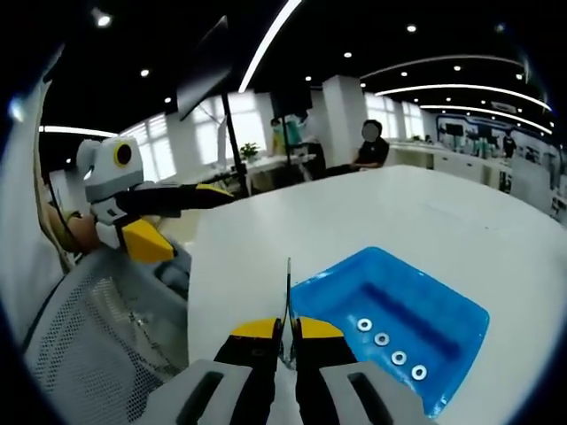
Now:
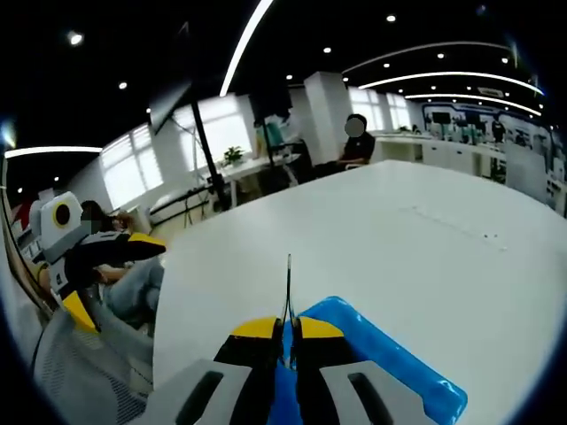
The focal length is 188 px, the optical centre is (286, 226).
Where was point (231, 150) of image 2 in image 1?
[247, 145]
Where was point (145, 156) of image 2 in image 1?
[160, 145]
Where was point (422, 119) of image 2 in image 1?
[435, 130]
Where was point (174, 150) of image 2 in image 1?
[190, 141]
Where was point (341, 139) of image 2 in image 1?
[355, 144]
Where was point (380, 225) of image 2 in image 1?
[396, 213]
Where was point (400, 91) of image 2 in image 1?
[416, 101]
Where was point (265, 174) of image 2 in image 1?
[280, 172]
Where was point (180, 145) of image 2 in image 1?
[196, 138]
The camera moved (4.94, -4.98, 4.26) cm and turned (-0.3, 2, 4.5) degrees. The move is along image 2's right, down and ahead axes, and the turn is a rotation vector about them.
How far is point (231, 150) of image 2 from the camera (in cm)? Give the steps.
Same point in image 1: (247, 145)
Lens distortion: too large to triangulate
Estimated depth ≈ 268.6 cm
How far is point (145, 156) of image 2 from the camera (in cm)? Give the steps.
Same point in image 1: (160, 145)
Lens distortion: too large to triangulate
Estimated depth ≈ 288.9 cm
